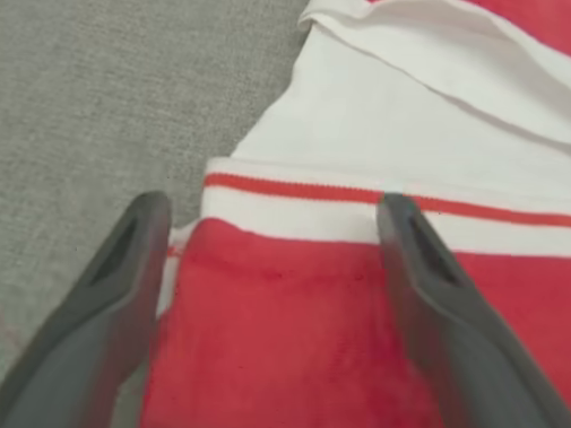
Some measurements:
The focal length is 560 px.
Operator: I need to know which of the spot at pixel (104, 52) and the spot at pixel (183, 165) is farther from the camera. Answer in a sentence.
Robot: The spot at pixel (104, 52) is more distant.
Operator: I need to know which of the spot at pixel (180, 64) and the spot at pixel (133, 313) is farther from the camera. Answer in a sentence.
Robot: The spot at pixel (180, 64) is more distant.
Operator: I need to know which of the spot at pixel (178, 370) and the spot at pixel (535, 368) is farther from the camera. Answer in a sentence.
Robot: The spot at pixel (178, 370) is more distant.
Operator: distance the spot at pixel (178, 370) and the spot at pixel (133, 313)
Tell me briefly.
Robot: Roughly 2.9cm.
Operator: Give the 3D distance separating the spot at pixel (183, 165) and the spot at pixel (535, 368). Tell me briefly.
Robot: Around 9.7cm.
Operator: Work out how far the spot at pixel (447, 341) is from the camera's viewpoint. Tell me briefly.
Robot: Roughly 7.7cm from the viewpoint.
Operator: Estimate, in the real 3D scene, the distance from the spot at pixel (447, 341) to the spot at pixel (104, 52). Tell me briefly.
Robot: Straight line: 13.6cm.
